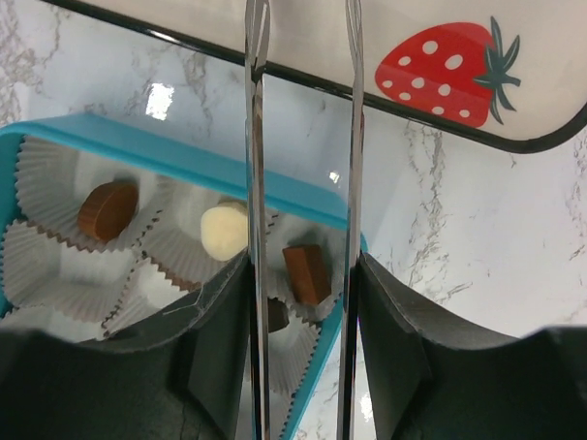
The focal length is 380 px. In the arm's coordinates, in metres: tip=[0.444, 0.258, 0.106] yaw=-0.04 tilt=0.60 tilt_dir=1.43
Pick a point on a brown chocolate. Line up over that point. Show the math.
Brown chocolate: at (311, 285)
Where the gripper would land: (294, 202)
Error right in the image: about 0.008 m
Error up in the image: about -0.044 m
Image right, in the arm's axes = (cos(yaw), sin(yaw)) = (cos(-0.04), sin(-0.04)) = (0.999, -0.040)
Image up, in the arm's axes = (-sin(yaw), cos(yaw)) = (0.040, 0.999)
Move = error right * image right + error up * image up = 0.008 * (0.999, -0.040) + (-0.044) * (0.040, 0.999) = (0.006, -0.044) m
Target = tip + move = (0.444, 0.258) + (0.006, -0.044) = (0.450, 0.214) m
Length of the move = sqrt(0.006^2 + (-0.044)^2) = 0.044 m
Lined up already (within 0.02 m)? 0.044 >= 0.02, so no
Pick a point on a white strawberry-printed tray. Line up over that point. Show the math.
White strawberry-printed tray: at (505, 62)
Where the gripper would land: (294, 202)
Error right in the image: about 0.122 m
Error up in the image: about 0.083 m
Image right, in the arm's axes = (cos(yaw), sin(yaw)) = (cos(-0.04), sin(-0.04)) = (0.999, -0.040)
Image up, in the arm's axes = (-sin(yaw), cos(yaw)) = (0.040, 0.999)
Move = error right * image right + error up * image up = 0.122 * (0.999, -0.040) + 0.083 * (0.040, 0.999) = (0.125, 0.078) m
Target = tip + move = (0.444, 0.258) + (0.125, 0.078) = (0.569, 0.336) m
Length of the move = sqrt(0.125^2 + 0.078^2) = 0.147 m
Lined up already (within 0.02 m)? 0.147 >= 0.02, so no
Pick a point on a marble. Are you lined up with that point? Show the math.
Marble: at (505, 236)
Where the gripper would land: (294, 202)
Error right in the image: about 0.142 m
Error up in the image: about -0.026 m
Image right, in the arm's axes = (cos(yaw), sin(yaw)) = (cos(-0.04), sin(-0.04)) = (0.999, -0.040)
Image up, in the arm's axes = (-sin(yaw), cos(yaw)) = (0.040, 0.999)
Move = error right * image right + error up * image up = 0.142 * (0.999, -0.040) + (-0.026) * (0.040, 0.999) = (0.141, -0.032) m
Target = tip + move = (0.444, 0.258) + (0.141, -0.032) = (0.585, 0.226) m
Length of the move = sqrt(0.141^2 + (-0.032)^2) = 0.145 m
Lined up (within 0.02 m)? 0.145 >= 0.02, so no
